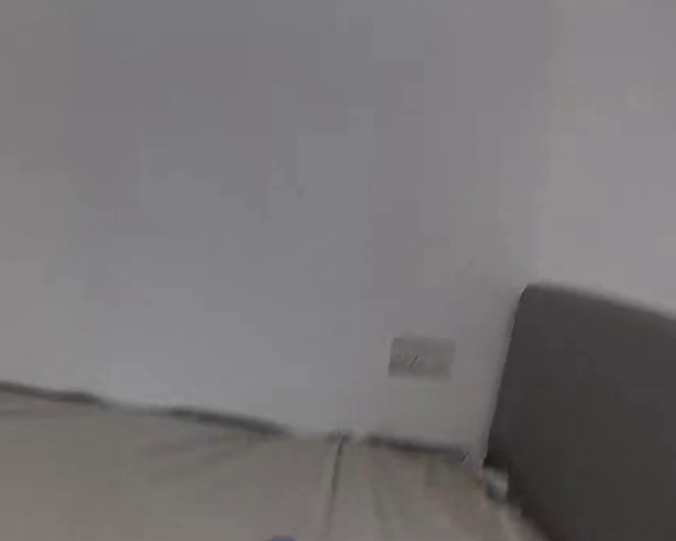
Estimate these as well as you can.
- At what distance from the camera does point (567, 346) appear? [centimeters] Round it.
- roughly 91 cm
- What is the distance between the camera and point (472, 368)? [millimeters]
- roughly 1219 mm
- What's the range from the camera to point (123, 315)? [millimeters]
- roughly 1155 mm
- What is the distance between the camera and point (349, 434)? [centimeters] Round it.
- roughly 120 cm
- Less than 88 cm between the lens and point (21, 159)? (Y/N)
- N
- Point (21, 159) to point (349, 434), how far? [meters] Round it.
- roughly 1.27 m
